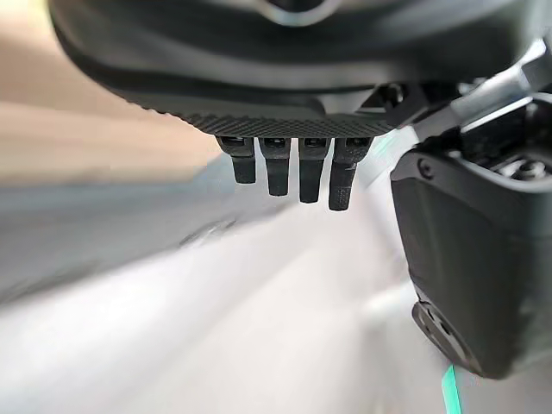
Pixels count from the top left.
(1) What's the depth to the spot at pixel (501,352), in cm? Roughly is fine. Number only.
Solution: 6
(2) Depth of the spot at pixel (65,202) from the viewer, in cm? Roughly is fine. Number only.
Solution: 24
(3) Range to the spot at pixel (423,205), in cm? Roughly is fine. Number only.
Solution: 7
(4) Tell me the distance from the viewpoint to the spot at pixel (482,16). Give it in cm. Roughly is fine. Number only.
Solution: 4
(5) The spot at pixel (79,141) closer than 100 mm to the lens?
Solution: No
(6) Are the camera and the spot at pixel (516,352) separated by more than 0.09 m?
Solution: No
